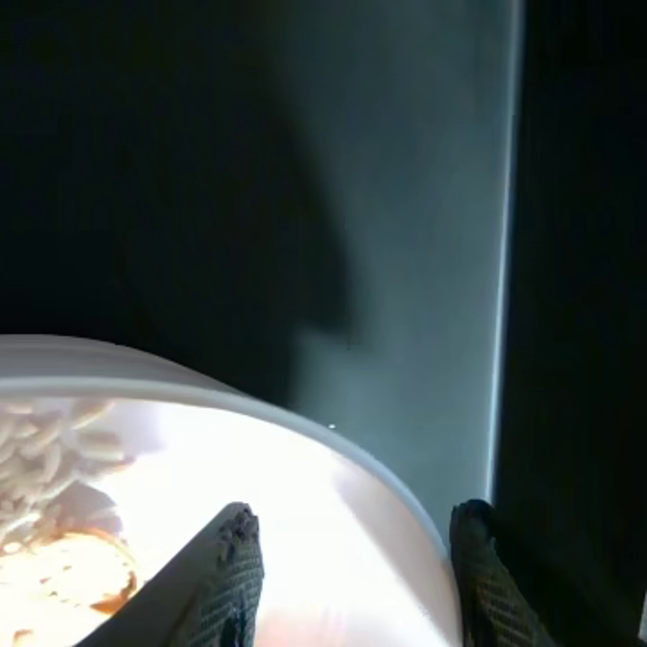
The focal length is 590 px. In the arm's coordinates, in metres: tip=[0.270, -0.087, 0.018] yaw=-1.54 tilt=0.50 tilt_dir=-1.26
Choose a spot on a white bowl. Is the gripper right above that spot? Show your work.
White bowl: pixel (223, 446)
Spot straight below the gripper: (296, 470)
Offset right in the picture ≈ -0.013 m
Offset up in the picture ≈ 0.007 m
Picture right, in the arm's axes = (cos(yaw), sin(yaw)) = (cos(-1.54), sin(-1.54)) = (0.031, -1.000)
Picture up, in the arm's axes = (-sin(yaw), cos(yaw)) = (1.000, 0.031)
Move = offset right · picture right + offset up · picture up = -0.013 · (0.031, -1.000) + 0.007 · (1.000, 0.031) = (0.007, 0.013) m
New position = tip + move = (0.270, -0.087) + (0.007, 0.013) = (0.277, -0.074) m
Distance to move = √(0.007² + 0.013²) = 0.015 m
Lined up (within 0.02 m)? 0.015 < 0.02, so yes
